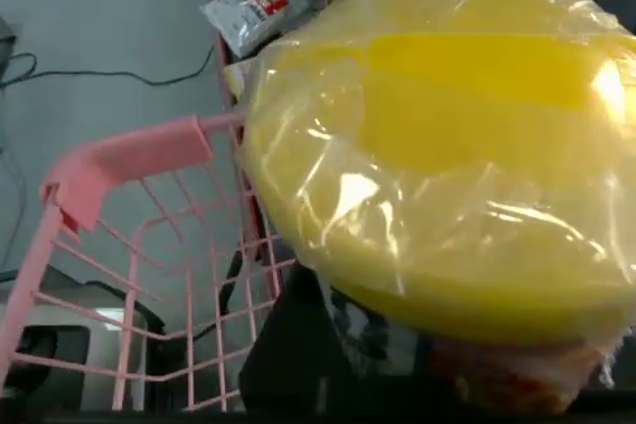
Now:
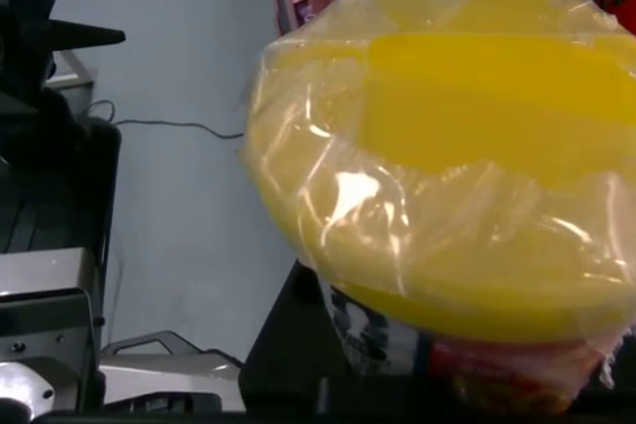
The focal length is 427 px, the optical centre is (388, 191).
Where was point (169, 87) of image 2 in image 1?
[99, 39]
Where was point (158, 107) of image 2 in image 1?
[85, 58]
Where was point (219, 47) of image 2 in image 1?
out of view
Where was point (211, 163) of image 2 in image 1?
[138, 110]
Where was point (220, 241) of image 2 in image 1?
[140, 186]
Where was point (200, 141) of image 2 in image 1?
[128, 89]
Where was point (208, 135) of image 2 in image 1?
[137, 83]
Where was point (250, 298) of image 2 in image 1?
[168, 243]
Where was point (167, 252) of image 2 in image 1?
hidden
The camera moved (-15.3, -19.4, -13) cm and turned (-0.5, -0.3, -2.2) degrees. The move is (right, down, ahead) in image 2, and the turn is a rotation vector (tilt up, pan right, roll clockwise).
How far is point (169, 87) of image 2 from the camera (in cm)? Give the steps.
Same point in image 1: (99, 39)
Lens distortion: small
Without the rotation = (99, 39) rotated by (0.5, 0.3, 2.2) degrees = (107, 24)
Disparity in y = 24 - 87 = -63 px
Pixels from centre = 24 - 191 = -167 px
Depth = (focal length × move down - pixels from centre × move ahead) / disparity = (427 × (-19.4) - (-167) × (-13)) / (-63) = (-8283.8 - 2171) / (-63) = -10454.8 / (-63) = 165.9 cm
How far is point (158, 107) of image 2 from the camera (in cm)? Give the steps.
Same point in image 1: (85, 58)
Lens distortion: small
Without the rotation = (85, 58) rotated by (0.5, 0.3, 2.2) degrees = (93, 43)
Disparity in x = 93 - 158 = -65 px
Pixels from centre = 93 - 388 = -295 px
Depth = (focal length × move right - pixels from centre × move ahead) / disparity = (427 × (-15.3) - (-295) × (-13)) / (-65) = (-6533.1 - 3835) / (-65) = -10368.1 / (-65) = 159.5 cm
